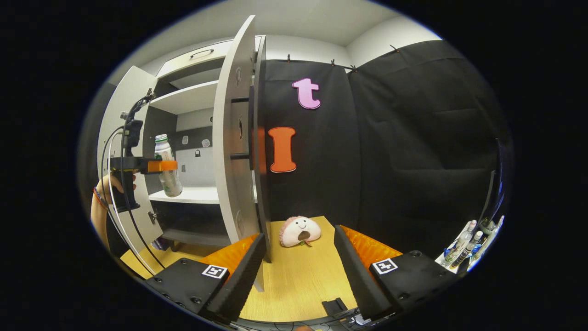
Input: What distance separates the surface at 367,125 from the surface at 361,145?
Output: 17.9 centimeters or so.
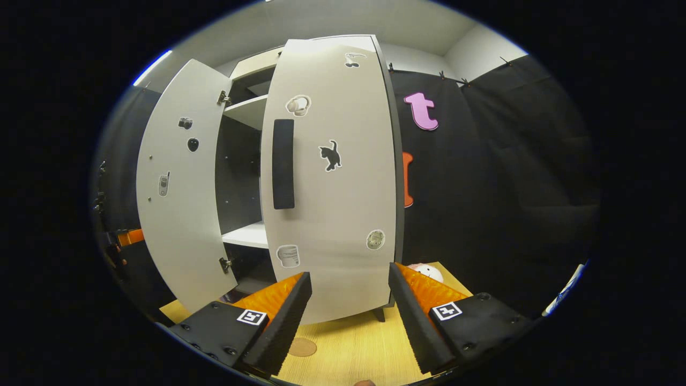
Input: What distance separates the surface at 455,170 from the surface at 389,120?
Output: 69.1 centimeters or so.
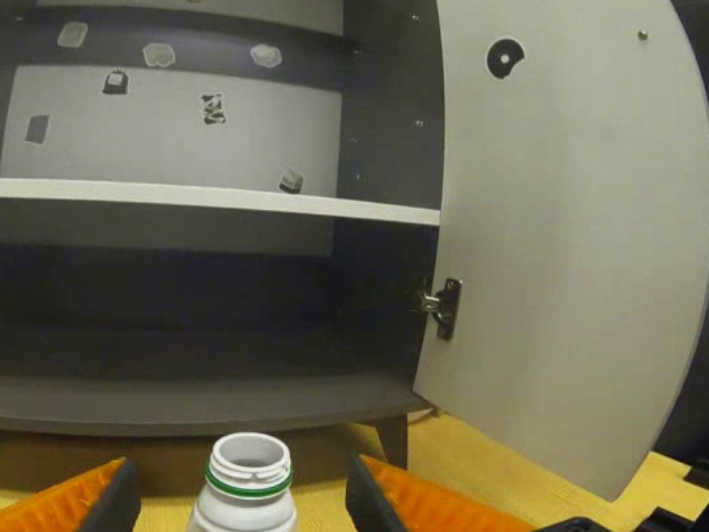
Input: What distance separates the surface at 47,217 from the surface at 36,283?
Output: 10.2 centimeters or so.
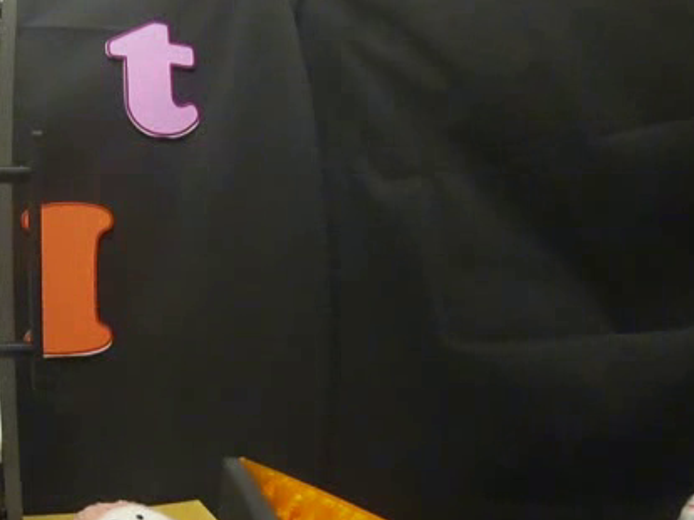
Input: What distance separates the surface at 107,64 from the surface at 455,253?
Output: 79.8 centimeters or so.
